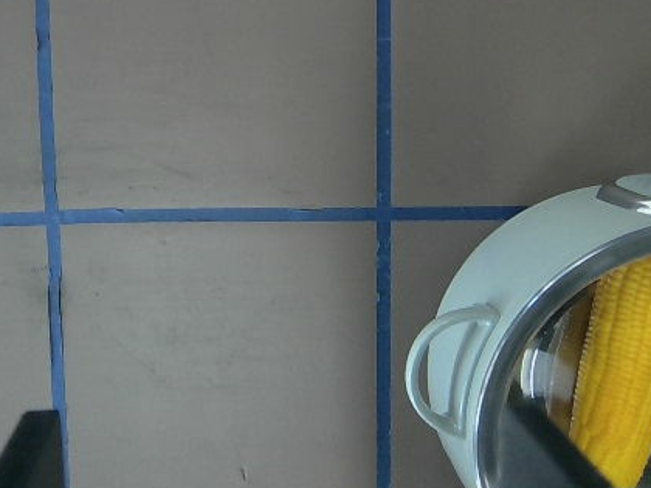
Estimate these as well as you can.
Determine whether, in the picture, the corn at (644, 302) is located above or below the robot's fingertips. In the picture, the corn at (644, 302) is above the robot's fingertips.
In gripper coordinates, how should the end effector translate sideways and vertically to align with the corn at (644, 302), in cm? It's 22.8 cm right and 4.6 cm down.
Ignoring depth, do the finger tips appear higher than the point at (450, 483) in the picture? Yes.
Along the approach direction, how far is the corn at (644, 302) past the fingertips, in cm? Roughly 24.1 cm.
